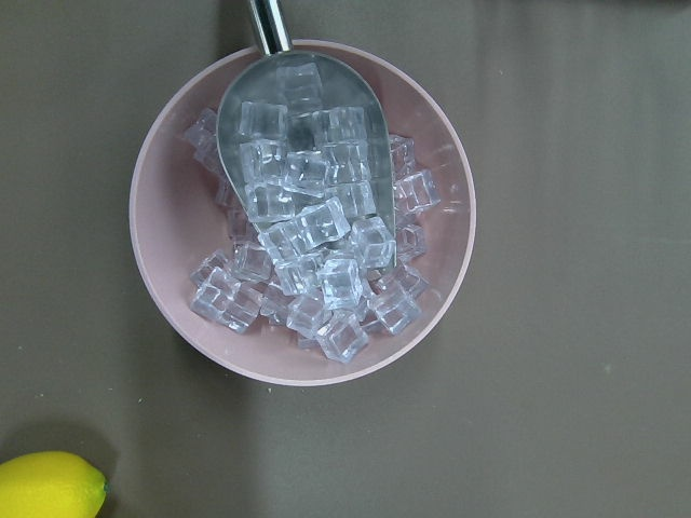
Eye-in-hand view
(1) In this image, is the surface at [477, 188] over 30 cm away from the camera?
(A) Yes (B) No
Solution: A
(2) need distance the surface at [634, 68] to the surface at [307, 478]
(A) 41.4 cm (B) 25.2 cm
Solution: A
(3) What is the depth value of the surface at [174, 395]?
(A) 24.7 cm (B) 38.4 cm (C) 59.7 cm
Solution: B
(4) Distance of the surface at [153, 95] from the lens?
(A) 37.5 cm (B) 82.3 cm
Solution: A
(5) What distance is the surface at [77, 21] from the camera at?
(A) 37.0 cm (B) 20.8 cm
Solution: A
(6) Taking depth into account, what's the distance between the surface at [174, 395] and the surface at [477, 188]?
(A) 18.7 cm (B) 28.4 cm (C) 12.3 cm (D) 8.1 cm
Solution: B
(7) Depth of the surface at [634, 68] from the viewer?
(A) 8.3 cm (B) 18.1 cm (C) 39.4 cm (D) 3.8 cm
Solution: C
